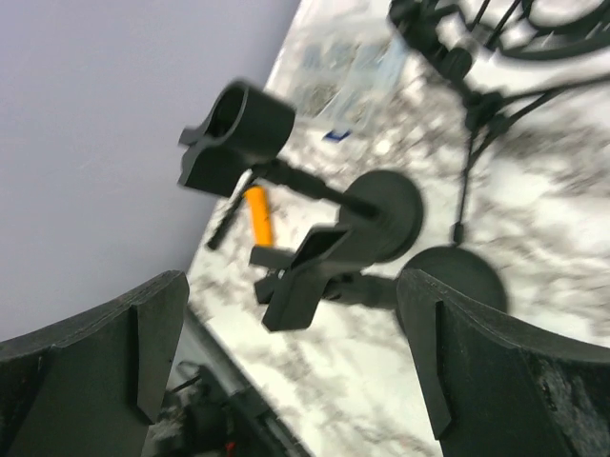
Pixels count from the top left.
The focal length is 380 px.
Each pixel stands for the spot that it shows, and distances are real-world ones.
(1) What's the distance between point (543, 233) and point (544, 68)? Reply in plain English.
Solution: It's about 6.2 inches.
(2) What's the distance to point (560, 116) from the camera position? Reply in plain English.
Solution: About 12.8 inches from the camera.
(3) Between point (397, 166) and point (238, 384), which is further from where the shot was taken? Reply in plain English.
Solution: Point (238, 384), it's more distant.
(4) How much larger is the depth of point (151, 154) than that of point (543, 233)? Reply in plain English.
Solution: About 11.7 inches.
(5) Is the distance from the camera to point (454, 53) greater than the distance to point (544, 68)? (Y/N)
Solution: N
